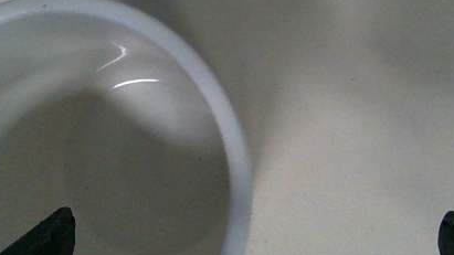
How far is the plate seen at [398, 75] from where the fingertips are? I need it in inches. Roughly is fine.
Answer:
4 inches from the fingertips.
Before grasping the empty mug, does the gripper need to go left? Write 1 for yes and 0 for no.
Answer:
1
